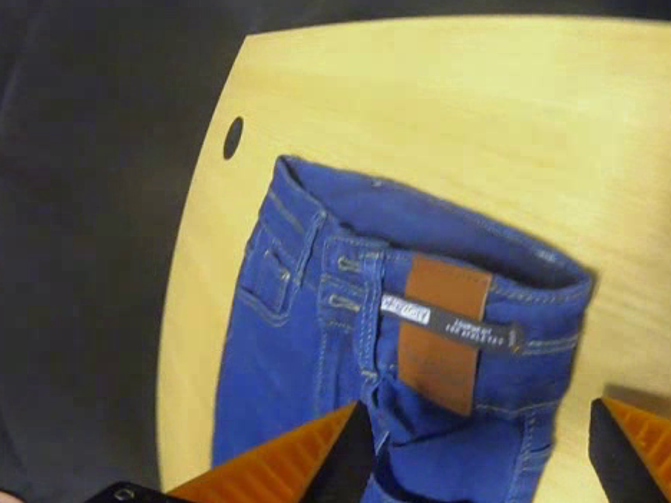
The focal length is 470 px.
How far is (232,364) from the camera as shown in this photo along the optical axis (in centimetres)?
41.9

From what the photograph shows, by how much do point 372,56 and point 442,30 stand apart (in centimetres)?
7.5

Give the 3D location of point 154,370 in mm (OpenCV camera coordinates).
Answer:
(-352, 250, 796)

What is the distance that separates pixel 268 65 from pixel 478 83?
0.360m

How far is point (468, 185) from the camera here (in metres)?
0.220

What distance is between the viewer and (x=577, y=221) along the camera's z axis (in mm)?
167

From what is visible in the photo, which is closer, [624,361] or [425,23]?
[624,361]

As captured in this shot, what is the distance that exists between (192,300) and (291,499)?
1.757 feet

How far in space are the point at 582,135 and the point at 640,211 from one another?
0.047 metres

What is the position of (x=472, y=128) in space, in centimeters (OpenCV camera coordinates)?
(6.9, -7.3, 22.3)

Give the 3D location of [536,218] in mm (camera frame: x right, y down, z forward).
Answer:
(86, -16, 184)

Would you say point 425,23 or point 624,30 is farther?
point 425,23

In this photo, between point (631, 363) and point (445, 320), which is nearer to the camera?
point (631, 363)

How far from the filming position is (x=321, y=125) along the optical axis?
0.362m

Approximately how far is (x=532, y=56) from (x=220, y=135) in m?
0.491

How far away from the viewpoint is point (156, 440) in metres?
0.854

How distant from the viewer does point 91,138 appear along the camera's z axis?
561mm

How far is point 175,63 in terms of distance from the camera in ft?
1.918

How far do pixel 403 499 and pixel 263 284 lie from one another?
0.230m

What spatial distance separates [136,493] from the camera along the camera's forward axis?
86mm

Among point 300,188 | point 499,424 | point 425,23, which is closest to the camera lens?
point 499,424

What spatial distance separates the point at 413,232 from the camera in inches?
9.40

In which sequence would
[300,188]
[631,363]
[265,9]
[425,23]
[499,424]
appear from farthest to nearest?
[265,9]
[300,188]
[425,23]
[499,424]
[631,363]
